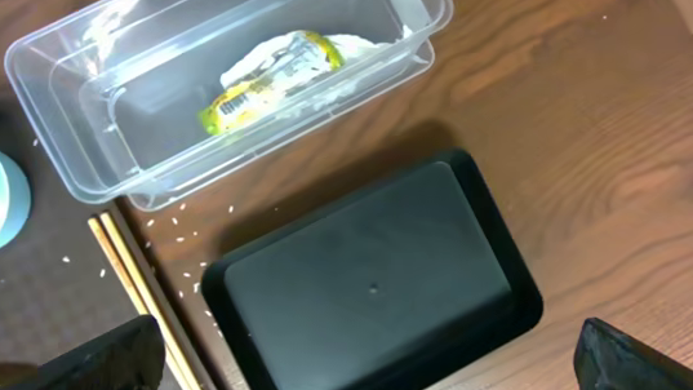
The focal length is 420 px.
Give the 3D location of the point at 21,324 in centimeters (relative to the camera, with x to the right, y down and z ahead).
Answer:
(-29.8, 11.9, 39.2)

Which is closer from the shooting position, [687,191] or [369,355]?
[369,355]

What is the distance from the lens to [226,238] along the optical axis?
406 millimetres

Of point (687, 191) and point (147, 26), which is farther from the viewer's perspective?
point (687, 191)

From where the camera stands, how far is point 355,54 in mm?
391

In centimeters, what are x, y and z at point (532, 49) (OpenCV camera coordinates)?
(19.5, -15.2, 43.1)

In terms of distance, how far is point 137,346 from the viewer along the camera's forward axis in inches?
3.44

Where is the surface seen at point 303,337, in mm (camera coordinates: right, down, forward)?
(-40, 136, 400)

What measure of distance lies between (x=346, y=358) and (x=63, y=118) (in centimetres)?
31.4

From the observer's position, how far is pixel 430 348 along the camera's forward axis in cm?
40.4

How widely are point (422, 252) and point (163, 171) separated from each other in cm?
24.2

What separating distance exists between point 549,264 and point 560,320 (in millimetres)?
59

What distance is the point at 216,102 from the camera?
1.244 ft

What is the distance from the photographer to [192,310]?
400mm

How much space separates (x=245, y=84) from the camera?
0.382 metres

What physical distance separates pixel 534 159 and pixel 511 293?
13.9cm

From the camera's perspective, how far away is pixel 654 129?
43.1 cm

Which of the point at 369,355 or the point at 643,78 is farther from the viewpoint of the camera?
the point at 643,78

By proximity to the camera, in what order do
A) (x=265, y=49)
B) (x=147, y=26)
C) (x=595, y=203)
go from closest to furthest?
(x=147, y=26) < (x=265, y=49) < (x=595, y=203)

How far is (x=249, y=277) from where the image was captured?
1.318 feet

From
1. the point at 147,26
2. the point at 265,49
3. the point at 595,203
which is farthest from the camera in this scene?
the point at 595,203

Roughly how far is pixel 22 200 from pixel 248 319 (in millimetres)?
221

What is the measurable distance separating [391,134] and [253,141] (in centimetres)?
13.4
